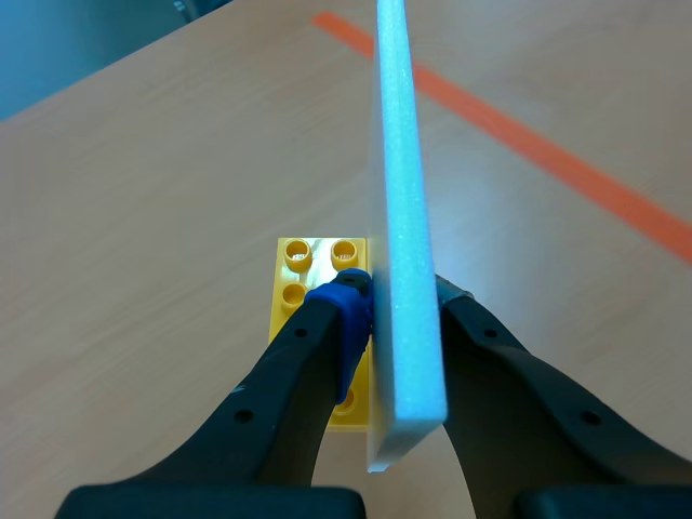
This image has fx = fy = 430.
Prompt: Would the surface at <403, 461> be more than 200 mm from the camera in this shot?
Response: No.

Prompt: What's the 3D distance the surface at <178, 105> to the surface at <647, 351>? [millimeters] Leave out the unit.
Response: 339

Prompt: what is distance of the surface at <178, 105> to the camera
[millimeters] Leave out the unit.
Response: 327

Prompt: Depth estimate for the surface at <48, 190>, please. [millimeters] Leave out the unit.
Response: 303

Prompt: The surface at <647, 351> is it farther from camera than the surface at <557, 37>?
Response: No.

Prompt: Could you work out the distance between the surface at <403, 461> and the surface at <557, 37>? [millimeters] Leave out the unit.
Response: 294

